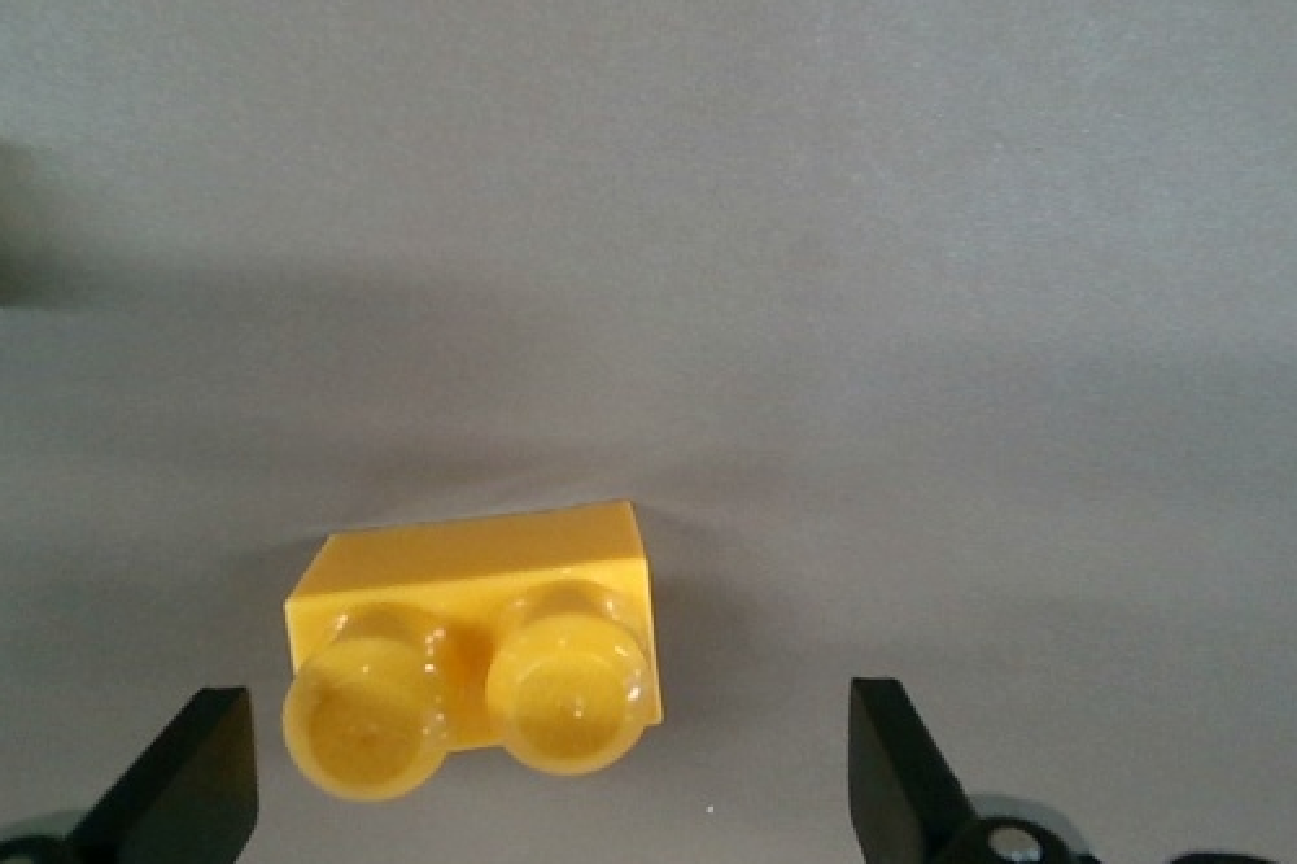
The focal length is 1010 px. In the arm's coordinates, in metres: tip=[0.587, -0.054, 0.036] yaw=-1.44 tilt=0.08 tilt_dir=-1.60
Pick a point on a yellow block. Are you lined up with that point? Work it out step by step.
Yellow block: at (470, 634)
Where the gripper would land: (557, 702)
Error right in the picture ≈ -0.015 m
Error up in the picture ≈ 0.008 m
Picture right, in the arm's axes = (cos(yaw), sin(yaw)) = (cos(-1.44), sin(-1.44)) = (0.130, -0.991)
Picture up, in the arm's axes = (-sin(yaw), cos(yaw)) = (0.991, 0.130)
Move = error right × picture right + error up × picture up = -0.015 × (0.130, -0.991) + 0.008 × (0.991, 0.130) = (0.006, 0.016) m
New position = tip + move = (0.587, -0.054) + (0.006, 0.016) = (0.593, -0.038) m
Distance to move = √(0.006² + 0.016²) = 0.017 m
Lined up (within 0.02 m)? 0.017 < 0.02, so yes
